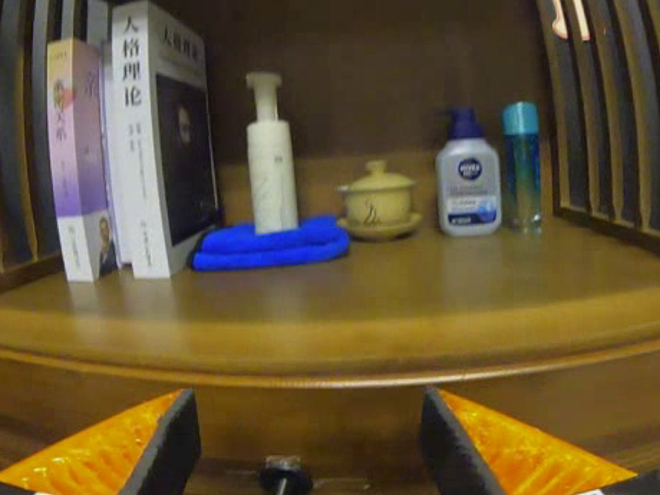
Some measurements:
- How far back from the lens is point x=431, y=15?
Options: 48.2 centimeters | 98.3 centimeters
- 48.2 centimeters
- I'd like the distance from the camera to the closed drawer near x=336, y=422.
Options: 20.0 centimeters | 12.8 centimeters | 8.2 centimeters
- 20.0 centimeters
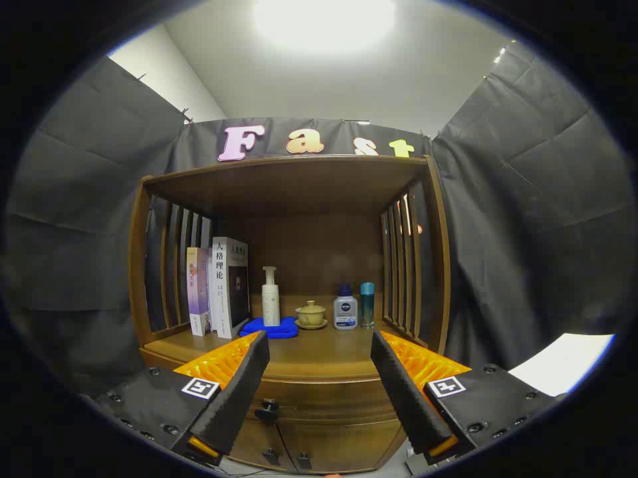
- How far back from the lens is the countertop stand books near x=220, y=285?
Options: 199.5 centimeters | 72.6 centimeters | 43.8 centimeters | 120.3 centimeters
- 43.8 centimeters
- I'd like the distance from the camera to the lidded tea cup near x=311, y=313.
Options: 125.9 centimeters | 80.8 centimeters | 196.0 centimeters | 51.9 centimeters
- 51.9 centimeters
